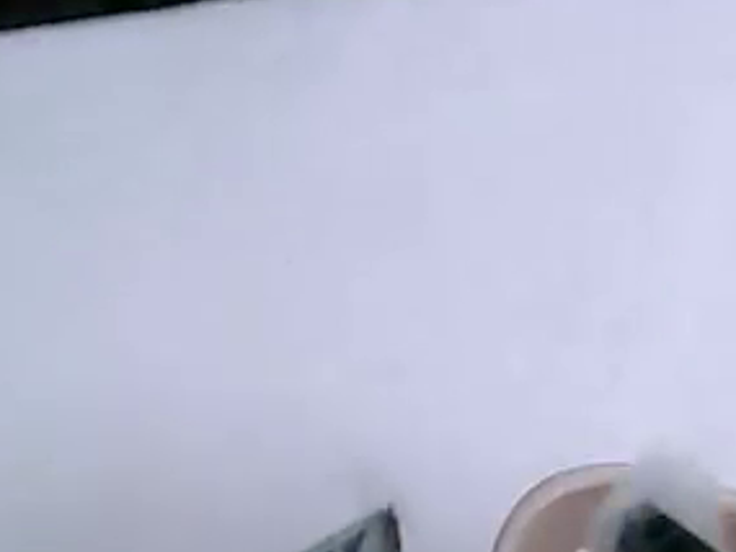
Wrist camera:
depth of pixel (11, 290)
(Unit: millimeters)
344 mm.
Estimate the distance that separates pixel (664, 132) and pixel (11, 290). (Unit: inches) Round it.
8 in.
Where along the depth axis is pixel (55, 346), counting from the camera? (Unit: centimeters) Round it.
34 cm.
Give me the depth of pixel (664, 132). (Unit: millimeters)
336 mm.
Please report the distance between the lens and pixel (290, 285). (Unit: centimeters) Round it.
33 cm.
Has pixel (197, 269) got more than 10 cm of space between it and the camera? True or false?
True.
